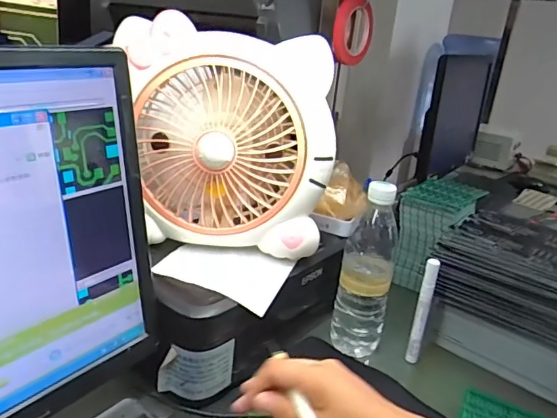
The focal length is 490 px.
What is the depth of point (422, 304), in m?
0.603
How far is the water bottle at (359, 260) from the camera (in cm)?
62.2
